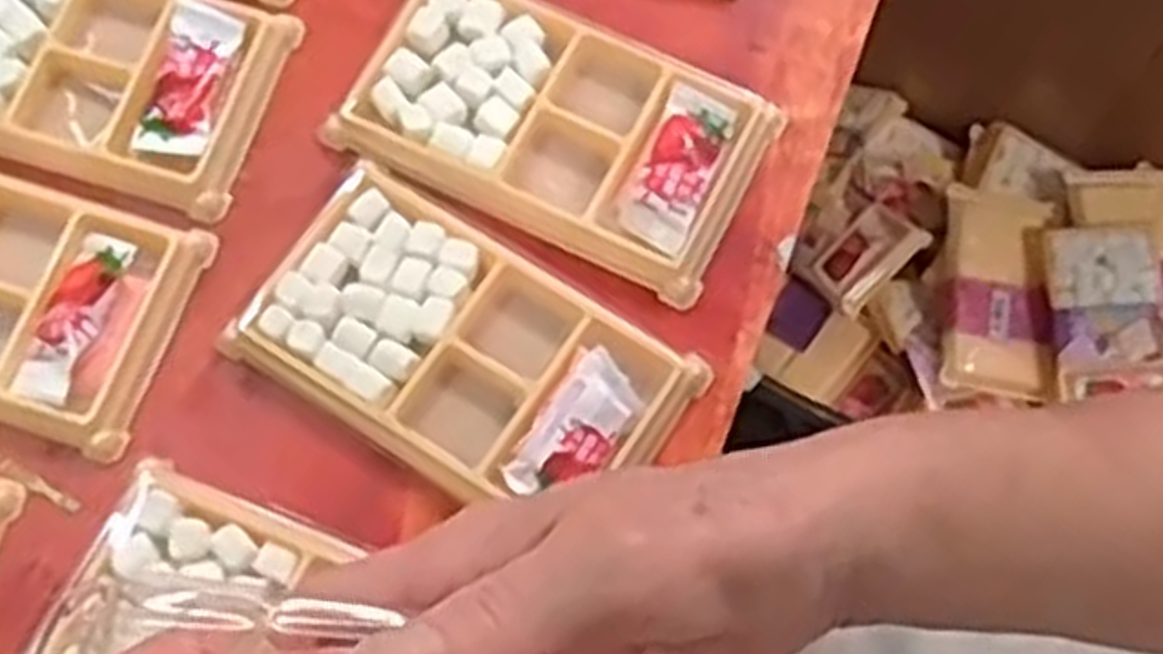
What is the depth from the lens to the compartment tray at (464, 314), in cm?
43.3
